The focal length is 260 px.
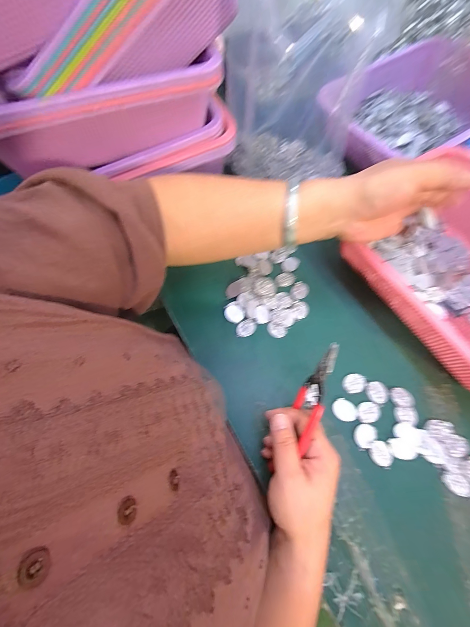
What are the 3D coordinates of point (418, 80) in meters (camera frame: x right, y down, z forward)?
(0.366, -0.464, 0.515)

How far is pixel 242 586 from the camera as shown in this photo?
0.177 m

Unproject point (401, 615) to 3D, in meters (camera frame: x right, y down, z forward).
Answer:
(0.153, 0.277, 0.238)

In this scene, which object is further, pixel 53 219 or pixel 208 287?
pixel 208 287

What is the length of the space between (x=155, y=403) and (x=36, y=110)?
30.4 cm

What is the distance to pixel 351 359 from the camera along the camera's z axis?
32.9 cm

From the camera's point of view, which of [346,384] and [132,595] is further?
[346,384]

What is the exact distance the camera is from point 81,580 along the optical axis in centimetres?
13.0

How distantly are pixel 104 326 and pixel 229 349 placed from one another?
0.175 m

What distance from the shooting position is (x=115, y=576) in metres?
0.137

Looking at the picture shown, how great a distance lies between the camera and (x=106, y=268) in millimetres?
215

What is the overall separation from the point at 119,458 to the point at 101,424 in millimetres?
24

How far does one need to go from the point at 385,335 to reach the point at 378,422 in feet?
0.363

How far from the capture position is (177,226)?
245 millimetres

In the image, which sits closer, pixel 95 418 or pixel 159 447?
pixel 95 418

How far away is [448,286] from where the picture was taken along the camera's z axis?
35.8cm

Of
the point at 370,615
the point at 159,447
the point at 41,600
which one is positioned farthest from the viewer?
the point at 370,615

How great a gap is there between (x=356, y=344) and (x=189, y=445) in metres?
0.243

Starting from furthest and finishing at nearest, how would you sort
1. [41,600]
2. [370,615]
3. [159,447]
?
1. [370,615]
2. [159,447]
3. [41,600]

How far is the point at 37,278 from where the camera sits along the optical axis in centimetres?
16.6

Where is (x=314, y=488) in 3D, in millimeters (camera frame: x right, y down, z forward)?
(66, 145, 215)

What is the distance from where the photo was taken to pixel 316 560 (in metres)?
0.213
